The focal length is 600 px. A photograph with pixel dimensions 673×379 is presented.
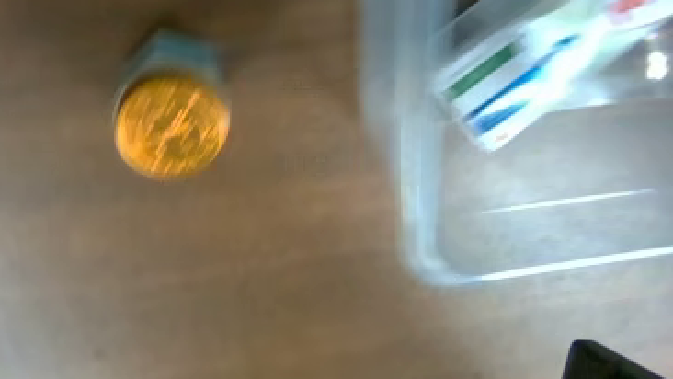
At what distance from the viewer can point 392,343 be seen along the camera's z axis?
1.193 ft

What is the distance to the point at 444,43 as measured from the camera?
0.270 metres

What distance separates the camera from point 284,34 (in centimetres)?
25.0

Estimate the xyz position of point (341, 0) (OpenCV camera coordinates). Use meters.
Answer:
(0.001, -0.079, 0.249)

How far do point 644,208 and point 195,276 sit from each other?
0.821 ft

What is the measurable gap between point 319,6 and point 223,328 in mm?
182

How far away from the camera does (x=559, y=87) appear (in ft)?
0.827

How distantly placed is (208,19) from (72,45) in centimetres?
5.6

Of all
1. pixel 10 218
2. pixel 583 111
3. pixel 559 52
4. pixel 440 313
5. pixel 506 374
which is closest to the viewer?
pixel 559 52

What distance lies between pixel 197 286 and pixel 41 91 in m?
0.127

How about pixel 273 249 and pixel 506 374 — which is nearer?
pixel 273 249

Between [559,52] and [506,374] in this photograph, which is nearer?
[559,52]

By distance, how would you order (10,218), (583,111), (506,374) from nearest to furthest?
1. (10,218)
2. (583,111)
3. (506,374)

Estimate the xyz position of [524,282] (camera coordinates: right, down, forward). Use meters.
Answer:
(0.108, 0.053, 0.360)

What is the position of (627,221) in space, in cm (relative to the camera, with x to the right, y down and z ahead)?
(16.3, 1.8, 35.3)

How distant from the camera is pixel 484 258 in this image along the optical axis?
1.127ft

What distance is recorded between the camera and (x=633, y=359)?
421 mm

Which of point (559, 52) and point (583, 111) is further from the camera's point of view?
point (583, 111)

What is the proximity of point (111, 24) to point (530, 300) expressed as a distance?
0.281 m

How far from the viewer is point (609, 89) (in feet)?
0.991

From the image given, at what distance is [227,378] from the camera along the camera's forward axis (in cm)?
34.9

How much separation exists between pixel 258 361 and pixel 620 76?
243 millimetres

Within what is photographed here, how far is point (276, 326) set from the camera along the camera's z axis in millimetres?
336
